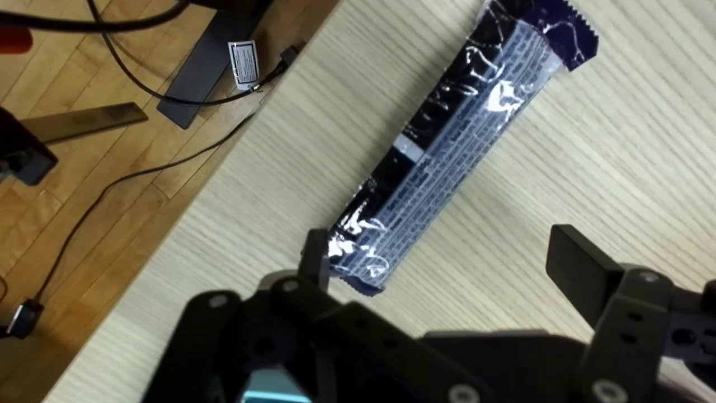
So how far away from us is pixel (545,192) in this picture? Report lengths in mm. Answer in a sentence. From where the picture was taken, pixel (545,192) is about 199 millimetres away.
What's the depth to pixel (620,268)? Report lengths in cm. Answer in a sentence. Relative to the camera, pixel (620,268) sits at a depth of 12.0 centimetres.
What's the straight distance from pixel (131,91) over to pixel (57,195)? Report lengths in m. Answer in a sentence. The vector from pixel (131,91) to pixel (57,195) has a length of 0.337 metres.
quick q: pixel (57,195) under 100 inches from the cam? yes
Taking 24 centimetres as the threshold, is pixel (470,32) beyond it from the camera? no
